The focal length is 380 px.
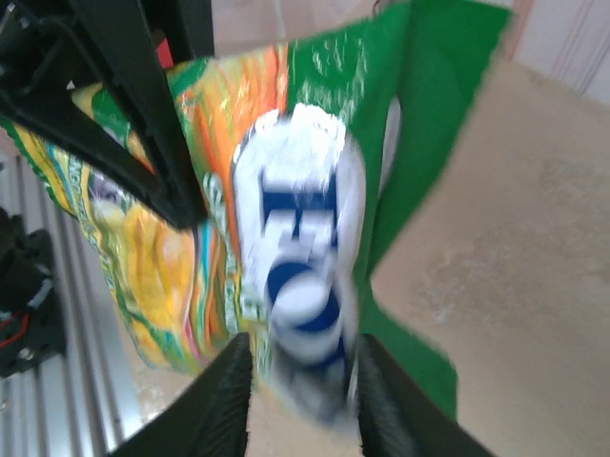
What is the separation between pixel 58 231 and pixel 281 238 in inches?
21.99

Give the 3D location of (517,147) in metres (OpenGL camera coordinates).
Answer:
(0.289, 0.107, -0.503)

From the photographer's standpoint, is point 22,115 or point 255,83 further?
point 22,115

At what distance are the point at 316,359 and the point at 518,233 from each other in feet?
1.341

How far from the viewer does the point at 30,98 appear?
11.8 cm

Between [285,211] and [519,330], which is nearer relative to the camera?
[285,211]

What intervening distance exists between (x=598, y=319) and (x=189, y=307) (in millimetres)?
396

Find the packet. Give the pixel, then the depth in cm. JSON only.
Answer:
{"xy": [286, 190], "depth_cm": 8.3}

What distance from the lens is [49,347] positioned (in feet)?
1.345

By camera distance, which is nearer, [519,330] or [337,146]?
[337,146]

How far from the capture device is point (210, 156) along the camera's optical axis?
0.097 metres

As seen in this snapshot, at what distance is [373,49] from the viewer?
7.7 cm

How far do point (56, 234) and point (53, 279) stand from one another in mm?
80

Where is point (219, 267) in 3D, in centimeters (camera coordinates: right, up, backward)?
(-2.7, -1.3, -12.2)

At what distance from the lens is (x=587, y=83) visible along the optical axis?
1.750ft

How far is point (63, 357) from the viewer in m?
0.410

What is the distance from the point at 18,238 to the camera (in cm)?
43.5

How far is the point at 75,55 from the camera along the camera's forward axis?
0.383 ft
